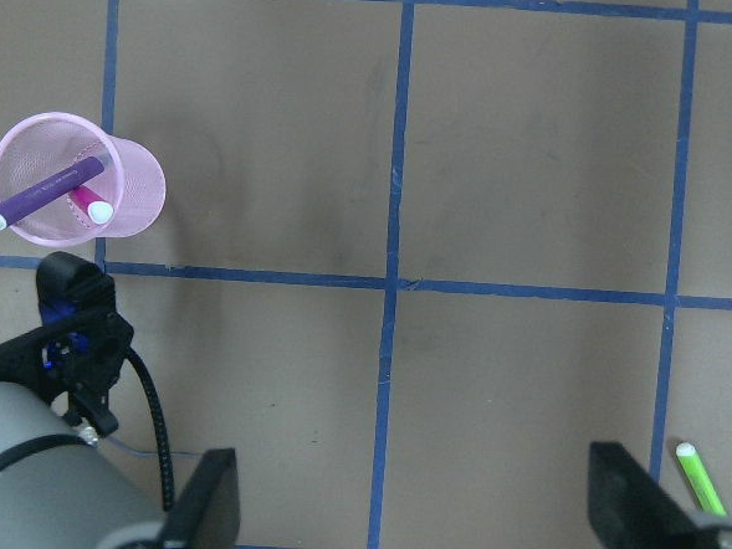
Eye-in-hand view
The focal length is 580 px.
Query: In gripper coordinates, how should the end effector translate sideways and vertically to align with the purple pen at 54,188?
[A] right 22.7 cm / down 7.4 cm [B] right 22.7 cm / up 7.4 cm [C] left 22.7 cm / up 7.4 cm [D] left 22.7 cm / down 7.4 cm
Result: C
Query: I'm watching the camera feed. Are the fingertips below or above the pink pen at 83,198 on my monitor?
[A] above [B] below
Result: B
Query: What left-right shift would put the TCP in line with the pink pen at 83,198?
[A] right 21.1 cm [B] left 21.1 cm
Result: B
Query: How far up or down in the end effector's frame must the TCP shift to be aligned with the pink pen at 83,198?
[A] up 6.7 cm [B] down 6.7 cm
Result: A
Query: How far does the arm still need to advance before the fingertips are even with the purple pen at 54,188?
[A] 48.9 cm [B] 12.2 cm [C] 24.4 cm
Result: C
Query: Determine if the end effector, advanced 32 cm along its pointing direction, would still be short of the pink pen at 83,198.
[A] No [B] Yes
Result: A
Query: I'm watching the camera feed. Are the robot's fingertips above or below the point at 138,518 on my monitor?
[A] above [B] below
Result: A
